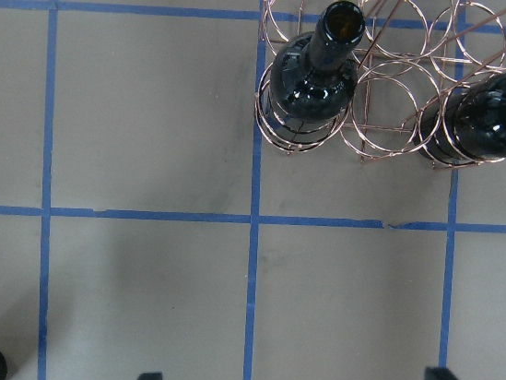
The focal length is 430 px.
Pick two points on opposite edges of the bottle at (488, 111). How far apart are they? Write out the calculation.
True size ≈ 7.0 cm
Opposite edges: (483, 81), (496, 158)
Size in pixels = √((496 − 483)² + (158 − 81)²) = 78 px
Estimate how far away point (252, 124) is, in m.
0.497
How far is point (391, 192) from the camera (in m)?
0.508
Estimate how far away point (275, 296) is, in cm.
51.2
